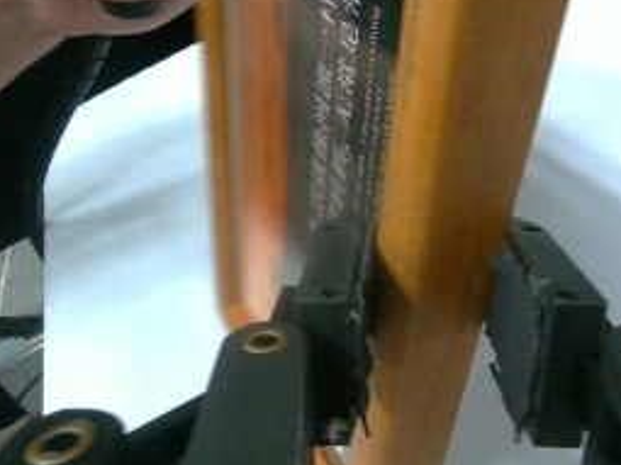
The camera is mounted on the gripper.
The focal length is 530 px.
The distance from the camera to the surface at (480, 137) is 74 millimetres.
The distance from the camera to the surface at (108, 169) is 400 millimetres.
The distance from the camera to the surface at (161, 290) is 276 millimetres.
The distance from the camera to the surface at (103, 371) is 251 millimetres.
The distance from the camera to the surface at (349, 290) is 78 millimetres.
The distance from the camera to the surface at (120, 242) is 324 millimetres.
